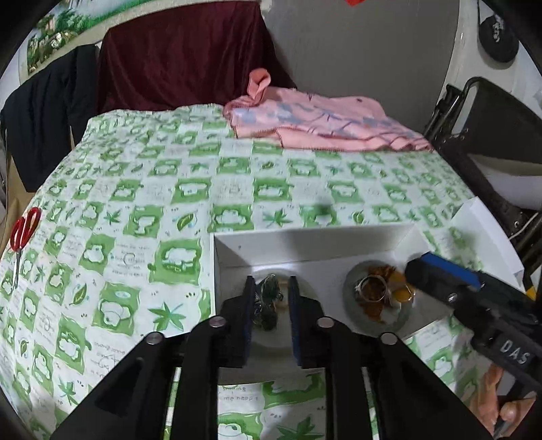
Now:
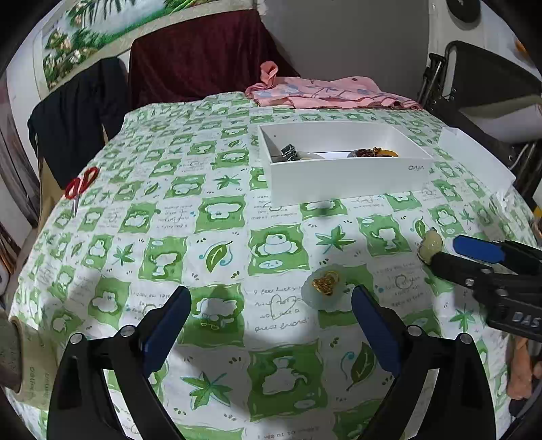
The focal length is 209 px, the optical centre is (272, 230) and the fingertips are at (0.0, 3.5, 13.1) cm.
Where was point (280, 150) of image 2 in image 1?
[248, 263]
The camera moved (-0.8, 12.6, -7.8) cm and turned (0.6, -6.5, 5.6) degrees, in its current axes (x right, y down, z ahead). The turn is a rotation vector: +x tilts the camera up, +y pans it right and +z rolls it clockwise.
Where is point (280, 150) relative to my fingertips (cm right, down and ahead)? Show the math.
In image 1: (248, 263)
Lens distortion: small
Without the rotation = (248, 263) rotated by (-0.6, 6.5, -5.6) degrees = (275, 266)
Parallax in y = 266 - 150 = 116 px
Pixels from centre = 266 - 230 = 36 px
Depth = (focal length * move down - pixels from centre * move ahead) / parallax = (209 * 12.6 - 36 * (-7.8)) / 116 = (2633.4 - (-280.8)) / 116 = 2914.2 / 116 = 25.1 cm
Right of the camera ≈ 1.0 cm
Down from the camera ≈ -10.1 cm
Offset = (right, down, depth) - fingertips = (1.0, -10.1, 25.1) - (0.0, 3.5, 13.1) = (1.0, -13.6, 12.0) cm
If I closed now, would that point be between the fingertips? no
